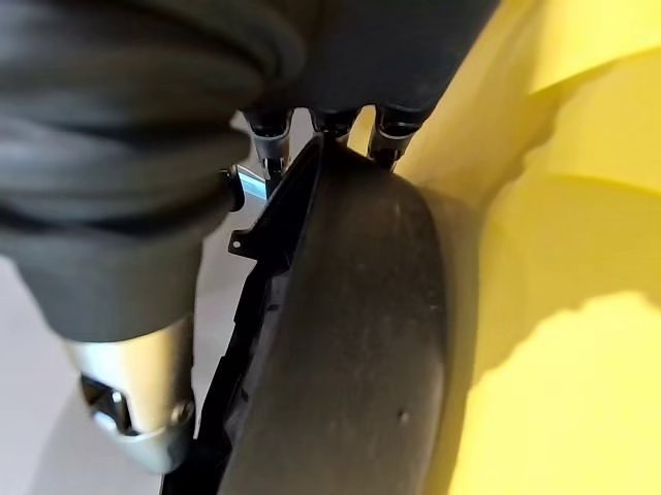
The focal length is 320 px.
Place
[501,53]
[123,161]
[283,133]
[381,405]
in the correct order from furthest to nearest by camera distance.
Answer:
[501,53] > [283,133] > [381,405] > [123,161]

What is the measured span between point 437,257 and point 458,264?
0.019 metres

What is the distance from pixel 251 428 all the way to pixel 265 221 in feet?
0.292

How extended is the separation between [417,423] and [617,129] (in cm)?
13.0

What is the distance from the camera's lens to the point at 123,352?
0.067 meters

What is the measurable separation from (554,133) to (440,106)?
6.6cm

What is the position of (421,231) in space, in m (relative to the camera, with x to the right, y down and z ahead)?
(0.038, -0.011, 0.117)

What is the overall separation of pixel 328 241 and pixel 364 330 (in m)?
0.027

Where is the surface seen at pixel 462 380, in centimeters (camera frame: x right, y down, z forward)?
(5.2, 4.2, 11.7)

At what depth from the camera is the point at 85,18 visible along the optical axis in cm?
3.6

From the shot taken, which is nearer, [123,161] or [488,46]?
[123,161]

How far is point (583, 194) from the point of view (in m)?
0.123

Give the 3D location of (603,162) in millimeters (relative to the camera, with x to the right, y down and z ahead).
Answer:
(108, -38, 122)

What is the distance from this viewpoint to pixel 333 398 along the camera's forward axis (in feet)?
0.269

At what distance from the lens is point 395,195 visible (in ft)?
0.376

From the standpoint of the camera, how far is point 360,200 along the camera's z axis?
0.344 ft

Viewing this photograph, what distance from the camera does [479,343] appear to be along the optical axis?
11.8 centimetres

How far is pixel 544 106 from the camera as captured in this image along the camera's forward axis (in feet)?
0.463

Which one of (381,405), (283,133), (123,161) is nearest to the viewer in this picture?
(123,161)

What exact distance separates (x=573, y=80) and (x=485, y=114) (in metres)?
0.035

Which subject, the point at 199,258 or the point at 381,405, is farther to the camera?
the point at 381,405

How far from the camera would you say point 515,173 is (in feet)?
0.444

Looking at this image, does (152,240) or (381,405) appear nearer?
(152,240)
